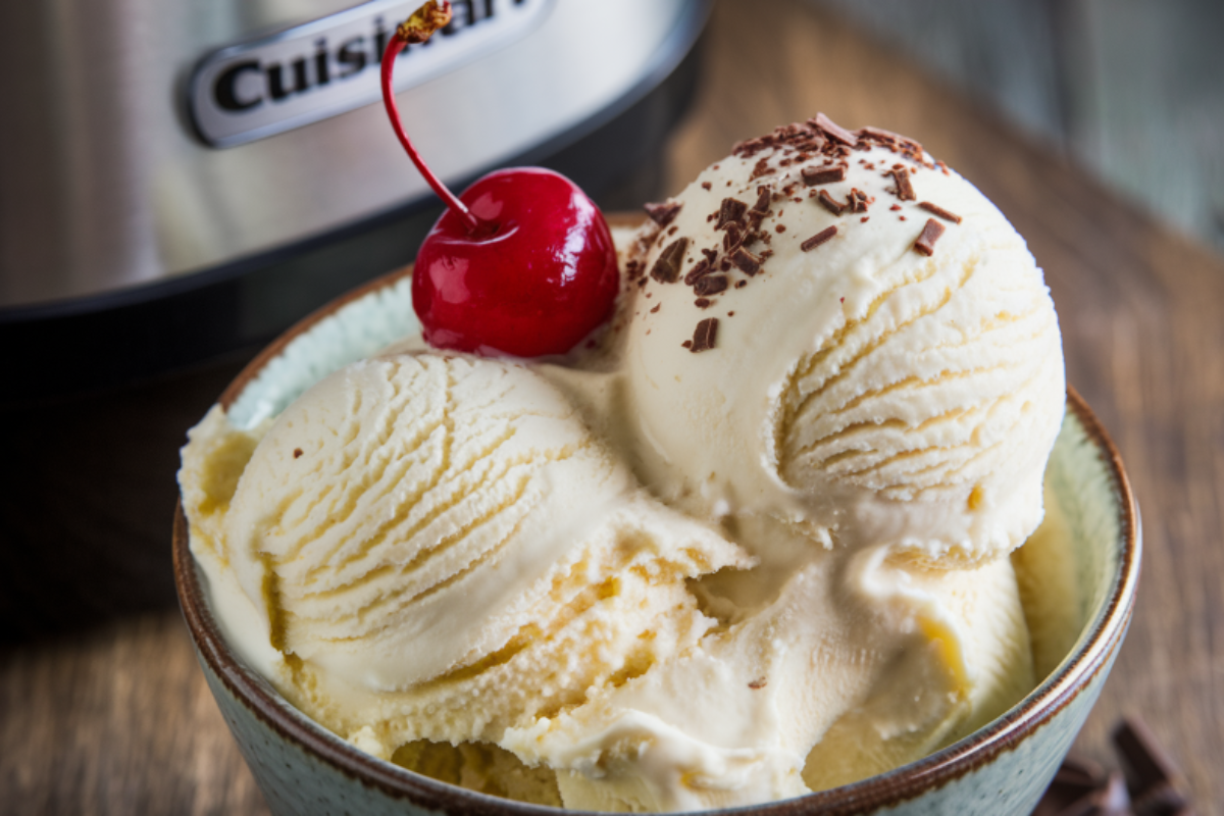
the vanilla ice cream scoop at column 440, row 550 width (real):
6.2 centimetres
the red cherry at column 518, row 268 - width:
2.4 centimetres
